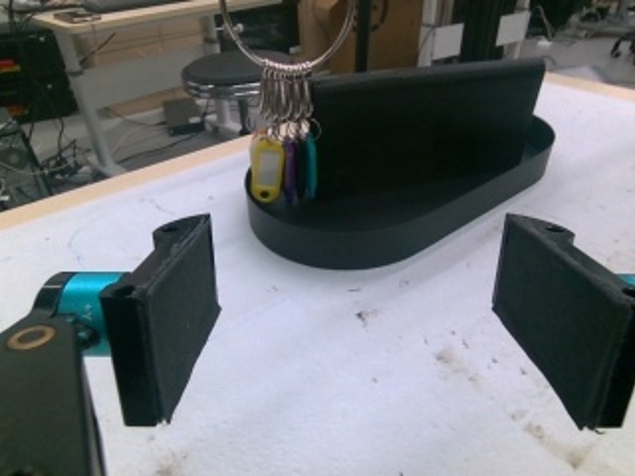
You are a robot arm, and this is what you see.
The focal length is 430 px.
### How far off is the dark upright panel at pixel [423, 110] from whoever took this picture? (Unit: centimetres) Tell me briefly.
Its depth is about 32.7cm.

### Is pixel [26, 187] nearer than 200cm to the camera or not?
yes

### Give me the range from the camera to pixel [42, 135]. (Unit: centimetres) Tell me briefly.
Maybe 218.0cm.

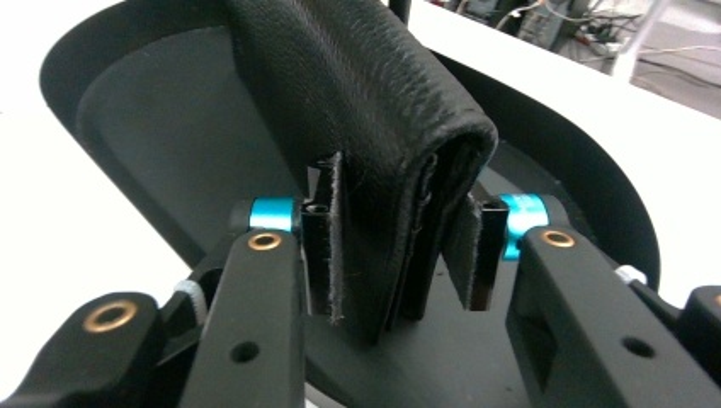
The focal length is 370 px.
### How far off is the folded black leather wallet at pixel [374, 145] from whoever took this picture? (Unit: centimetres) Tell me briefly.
Its depth is about 8.6cm.

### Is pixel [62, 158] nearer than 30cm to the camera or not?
yes

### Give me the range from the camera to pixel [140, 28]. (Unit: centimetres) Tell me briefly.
Maybe 22.8cm.

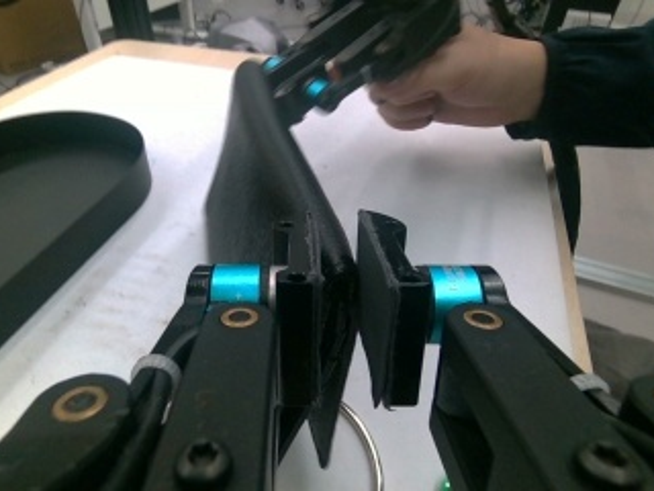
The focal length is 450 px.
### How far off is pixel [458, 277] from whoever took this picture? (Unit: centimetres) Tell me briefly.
Its depth is about 8.7cm.

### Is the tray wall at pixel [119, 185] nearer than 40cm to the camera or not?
yes

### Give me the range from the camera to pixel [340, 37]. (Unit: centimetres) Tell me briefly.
Maybe 26.5cm.

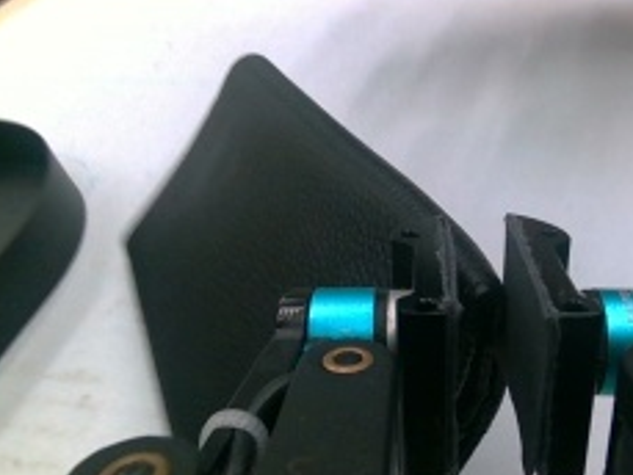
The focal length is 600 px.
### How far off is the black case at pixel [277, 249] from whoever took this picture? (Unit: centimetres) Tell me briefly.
Its depth is about 18.5cm.

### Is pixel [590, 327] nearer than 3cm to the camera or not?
no

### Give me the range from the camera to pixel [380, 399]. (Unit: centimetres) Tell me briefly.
Maybe 6.4cm.

